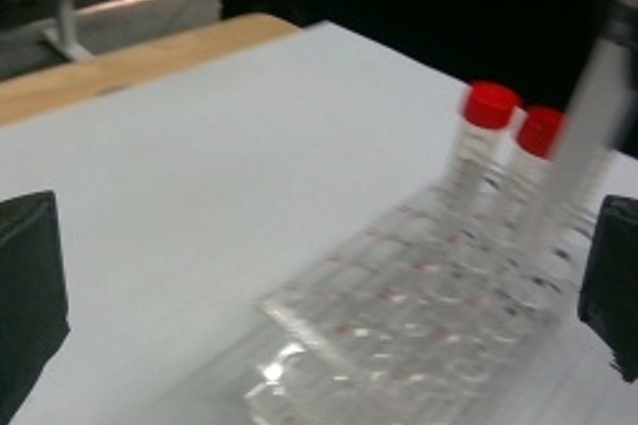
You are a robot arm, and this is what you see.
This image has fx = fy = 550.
The true width of the red screw cap at (492,99) is 17 millimeters.
